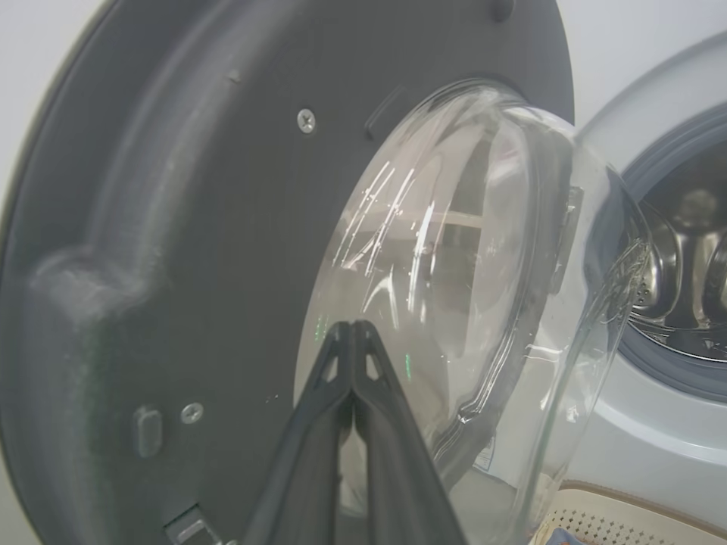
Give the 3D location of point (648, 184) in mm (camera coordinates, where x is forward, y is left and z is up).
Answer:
(376, -292, 90)

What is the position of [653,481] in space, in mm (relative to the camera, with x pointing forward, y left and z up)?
(471, -370, -268)

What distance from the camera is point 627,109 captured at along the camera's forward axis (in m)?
0.357

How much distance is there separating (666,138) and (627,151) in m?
0.034

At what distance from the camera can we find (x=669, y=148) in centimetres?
35.6

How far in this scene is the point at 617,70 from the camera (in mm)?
343

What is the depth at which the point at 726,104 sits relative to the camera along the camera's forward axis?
32.1 cm

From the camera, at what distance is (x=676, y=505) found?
467 mm

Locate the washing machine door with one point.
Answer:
(196, 250)

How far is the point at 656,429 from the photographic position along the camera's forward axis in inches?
18.22

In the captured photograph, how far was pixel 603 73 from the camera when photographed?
0.350 metres

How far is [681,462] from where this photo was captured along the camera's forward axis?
0.447m
